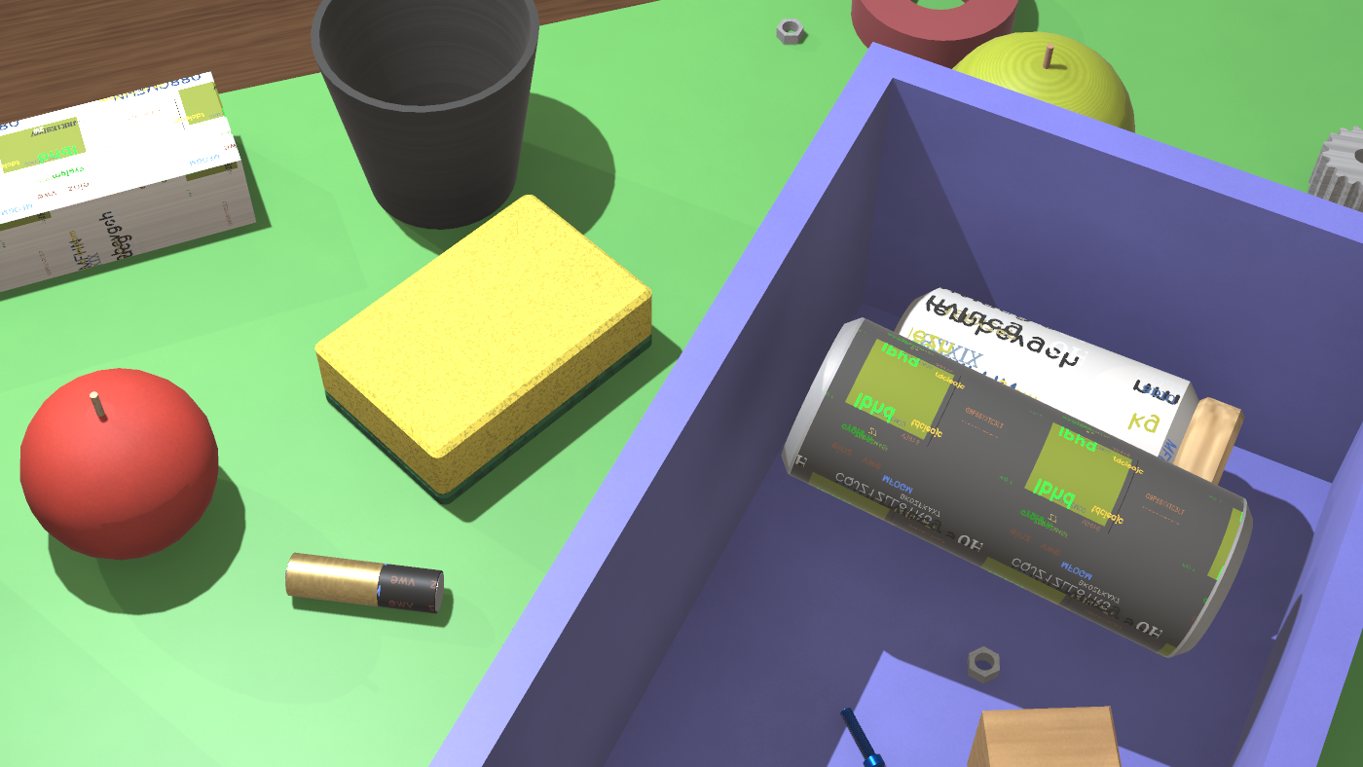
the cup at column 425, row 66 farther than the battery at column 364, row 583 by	4.5 in
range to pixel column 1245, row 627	26.4 in
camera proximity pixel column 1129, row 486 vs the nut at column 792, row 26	Pixel column 1129, row 486
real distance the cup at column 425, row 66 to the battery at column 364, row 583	8.6 in
